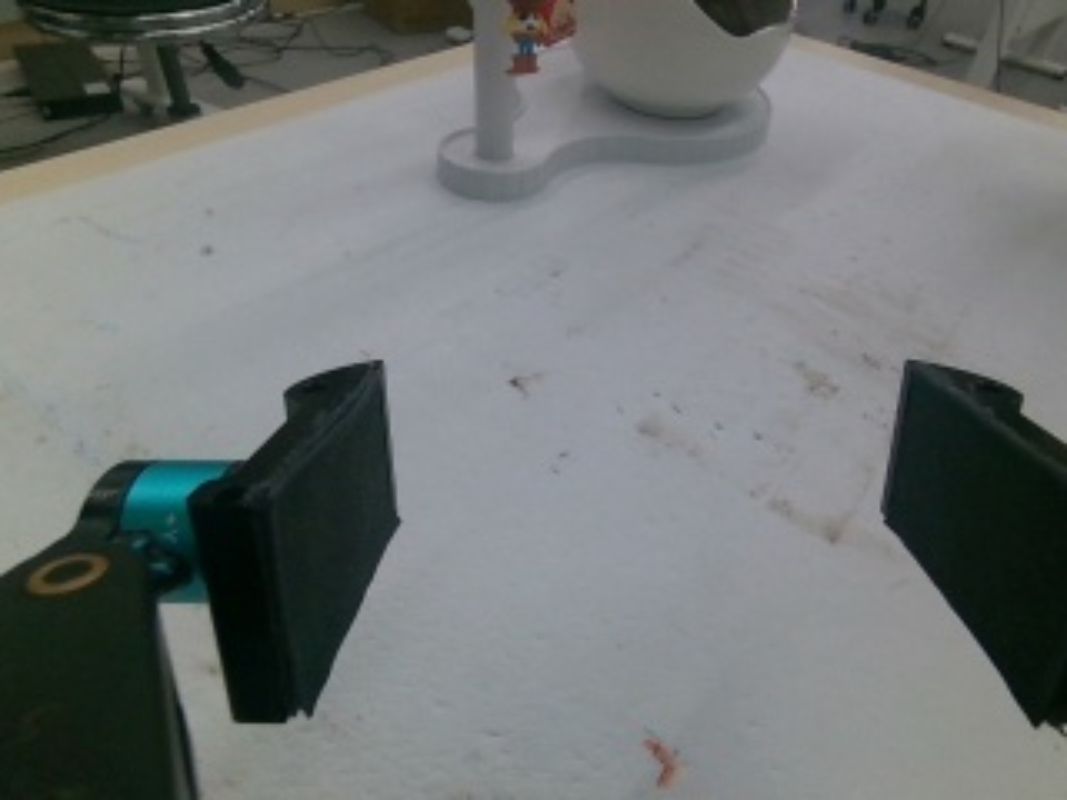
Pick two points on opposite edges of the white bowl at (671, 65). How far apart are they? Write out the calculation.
Actual size ≈ 11.4 cm
Opposite edges: (578, 58), (778, 58)
Size in the image = 778 − 578 = 200 px
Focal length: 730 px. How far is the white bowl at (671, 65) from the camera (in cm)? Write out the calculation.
Depth = focal length × actual size ÷ size in the image = 730 × 11.4 ÷ 200 = 41.6 cm
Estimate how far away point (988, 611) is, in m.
0.085
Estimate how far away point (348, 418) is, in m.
0.088
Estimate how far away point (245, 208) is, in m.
0.339
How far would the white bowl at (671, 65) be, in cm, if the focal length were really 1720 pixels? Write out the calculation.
Depth = focal length × actual size ÷ size in the image = 1720 × 11.4 ÷ 200 = 98.0 cm
